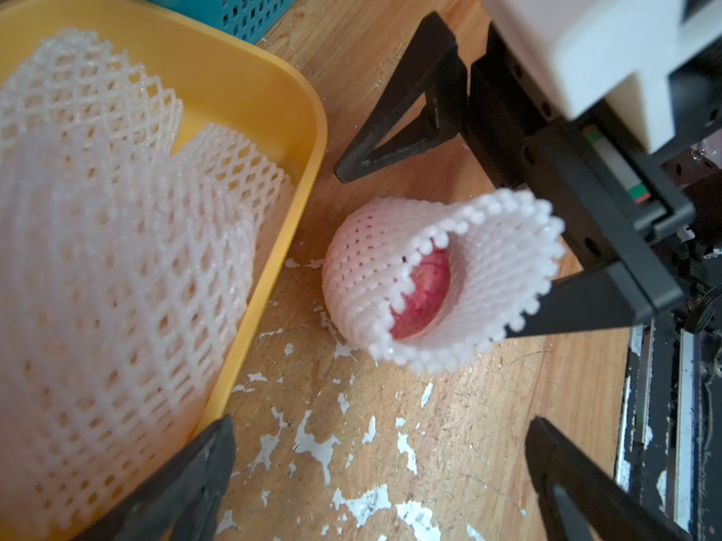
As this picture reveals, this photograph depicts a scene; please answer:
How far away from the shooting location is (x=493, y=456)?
187 mm

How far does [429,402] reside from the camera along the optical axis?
190mm

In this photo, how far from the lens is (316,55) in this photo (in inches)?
10.39

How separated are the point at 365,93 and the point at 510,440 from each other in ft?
0.89

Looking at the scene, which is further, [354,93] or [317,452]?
[354,93]

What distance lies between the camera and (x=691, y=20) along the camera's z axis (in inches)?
2.48

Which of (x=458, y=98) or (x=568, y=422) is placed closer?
(x=458, y=98)

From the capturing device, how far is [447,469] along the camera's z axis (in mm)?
181

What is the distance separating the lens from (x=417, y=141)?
0.563ft

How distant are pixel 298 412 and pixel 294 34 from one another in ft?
0.94

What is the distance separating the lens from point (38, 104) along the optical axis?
0.15 meters

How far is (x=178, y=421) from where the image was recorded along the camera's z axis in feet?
0.39

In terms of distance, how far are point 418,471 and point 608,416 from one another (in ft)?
0.48

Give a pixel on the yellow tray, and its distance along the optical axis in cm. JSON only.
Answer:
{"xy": [303, 108], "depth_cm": 17.2}

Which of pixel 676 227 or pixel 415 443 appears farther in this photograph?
pixel 415 443

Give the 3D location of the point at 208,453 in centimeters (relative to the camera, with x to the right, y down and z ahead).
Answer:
(-4.1, 4.6, 8.6)

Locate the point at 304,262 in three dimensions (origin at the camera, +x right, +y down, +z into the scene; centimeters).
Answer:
(-3.6, -0.5, 20.5)

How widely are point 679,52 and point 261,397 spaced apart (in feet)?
0.69
